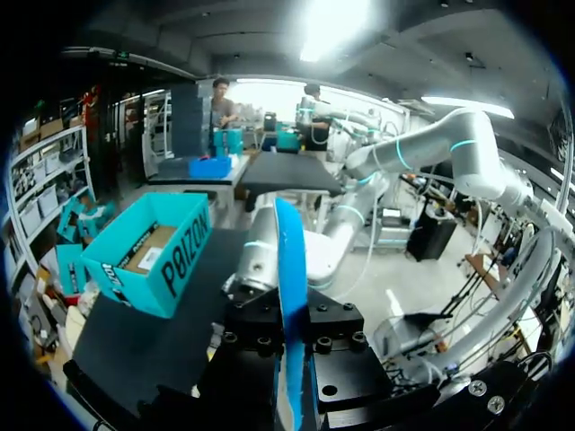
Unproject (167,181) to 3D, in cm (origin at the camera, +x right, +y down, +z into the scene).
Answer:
(-96.2, -30.0, 121.2)

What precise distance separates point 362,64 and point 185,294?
4871 mm

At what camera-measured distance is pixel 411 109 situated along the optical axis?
148.12 inches

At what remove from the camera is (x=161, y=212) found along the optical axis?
0.618 m

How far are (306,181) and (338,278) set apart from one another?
0.854 meters

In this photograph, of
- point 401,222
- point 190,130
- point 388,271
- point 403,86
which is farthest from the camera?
point 403,86

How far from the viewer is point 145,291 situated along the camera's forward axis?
0.945ft

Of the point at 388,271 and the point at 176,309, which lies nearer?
the point at 176,309

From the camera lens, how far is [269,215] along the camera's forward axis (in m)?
0.435

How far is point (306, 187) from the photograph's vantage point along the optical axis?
1.298 meters

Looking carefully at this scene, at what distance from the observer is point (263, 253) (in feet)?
1.230

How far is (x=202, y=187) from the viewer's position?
1.262 meters

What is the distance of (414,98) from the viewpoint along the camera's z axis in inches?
132.18

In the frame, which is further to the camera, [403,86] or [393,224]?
[403,86]

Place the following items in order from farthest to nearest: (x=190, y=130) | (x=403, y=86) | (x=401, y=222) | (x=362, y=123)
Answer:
(x=403, y=86) → (x=401, y=222) → (x=190, y=130) → (x=362, y=123)

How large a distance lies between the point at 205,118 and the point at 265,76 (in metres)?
3.374

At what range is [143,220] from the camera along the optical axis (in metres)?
0.581

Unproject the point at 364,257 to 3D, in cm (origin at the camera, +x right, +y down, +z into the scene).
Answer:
(74.6, 38.0, 186.1)

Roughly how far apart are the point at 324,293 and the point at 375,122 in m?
1.326

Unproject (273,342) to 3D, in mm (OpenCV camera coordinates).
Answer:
(-8, 53, 70)

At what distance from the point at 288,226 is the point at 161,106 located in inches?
195.37

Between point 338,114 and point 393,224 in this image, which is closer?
point 338,114

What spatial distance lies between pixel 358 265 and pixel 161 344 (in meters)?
1.736
